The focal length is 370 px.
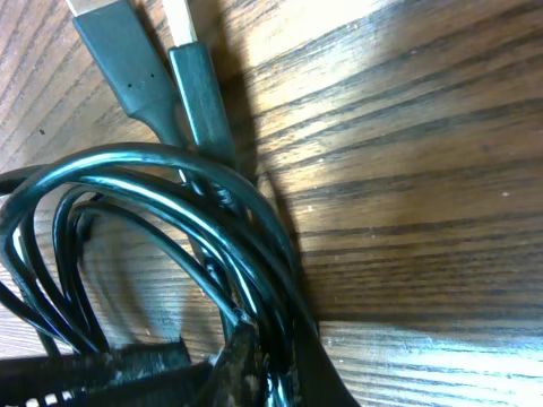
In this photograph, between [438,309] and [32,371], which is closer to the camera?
[438,309]

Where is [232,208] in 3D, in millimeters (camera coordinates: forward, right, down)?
(90, -9, 1)

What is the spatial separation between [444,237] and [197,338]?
0.105m

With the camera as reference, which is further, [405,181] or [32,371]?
[32,371]

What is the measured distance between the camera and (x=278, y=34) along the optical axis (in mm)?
77

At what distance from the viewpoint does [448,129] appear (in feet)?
0.218

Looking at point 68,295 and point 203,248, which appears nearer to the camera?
point 203,248

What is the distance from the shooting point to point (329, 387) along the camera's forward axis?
2.36 inches

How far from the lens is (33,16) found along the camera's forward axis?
12.1 cm

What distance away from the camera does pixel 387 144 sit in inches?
2.91

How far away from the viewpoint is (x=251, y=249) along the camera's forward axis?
0.089 meters

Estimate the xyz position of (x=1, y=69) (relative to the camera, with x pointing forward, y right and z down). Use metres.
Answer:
(0.146, -0.105, -0.052)

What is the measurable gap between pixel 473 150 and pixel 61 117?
0.135 m

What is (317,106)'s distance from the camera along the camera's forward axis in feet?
0.259

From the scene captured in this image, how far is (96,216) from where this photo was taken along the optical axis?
0.476 feet

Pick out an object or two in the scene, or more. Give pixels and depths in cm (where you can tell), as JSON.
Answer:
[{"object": "cables", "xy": [261, 266]}, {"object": "wooden tabletop", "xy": [471, 170], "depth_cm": 6.7}]

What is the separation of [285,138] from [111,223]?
0.288ft

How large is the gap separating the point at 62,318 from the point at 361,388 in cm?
13.0
